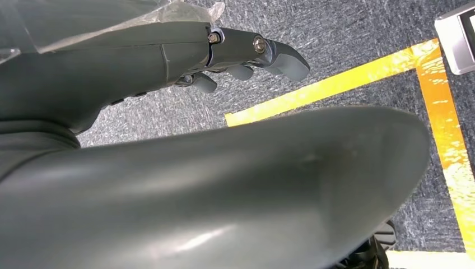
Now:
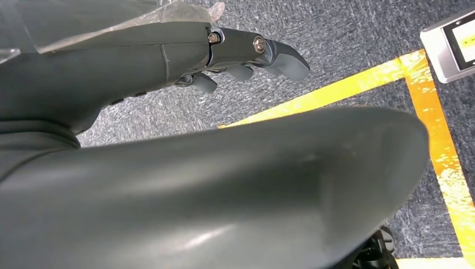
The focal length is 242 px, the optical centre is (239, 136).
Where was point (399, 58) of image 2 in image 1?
[410, 48]
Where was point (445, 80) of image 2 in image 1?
[458, 71]
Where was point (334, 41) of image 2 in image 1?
[343, 29]
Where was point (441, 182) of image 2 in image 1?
[448, 177]
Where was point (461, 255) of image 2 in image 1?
[463, 250]
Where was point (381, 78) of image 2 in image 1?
[391, 69]
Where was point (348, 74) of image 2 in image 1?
[356, 64]
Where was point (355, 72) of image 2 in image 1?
[364, 61]
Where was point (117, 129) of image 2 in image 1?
[128, 115]
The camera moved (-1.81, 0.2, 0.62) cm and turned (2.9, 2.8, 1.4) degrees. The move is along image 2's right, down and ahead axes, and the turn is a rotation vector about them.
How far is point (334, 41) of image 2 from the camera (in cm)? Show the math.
Same point in image 1: (343, 29)
Lens distortion: small
Without the rotation = (343, 29) rotated by (-2.9, -2.8, -1.4) degrees = (325, 43)
Parallax in x = 325 - 334 = -9 px, too small to triangulate
Depth by eye ≈ 57.2 cm
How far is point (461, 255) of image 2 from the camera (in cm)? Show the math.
Same point in image 1: (463, 250)
Lens distortion: small
Without the rotation = (463, 250) rotated by (-2.9, -2.8, -1.4) degrees = (450, 255)
Parallax in x = 450 - 461 = -11 px
Pixels from centre = 450 - 239 = 211 px
Depth = (focal length * move right - pixels from centre * move ahead) / parallax = (242 * (-1.81) - 211 * 0.62) / (-11) = (-438.02 - 130.82) / (-11) = -568.84 / (-11) = 51.7 cm
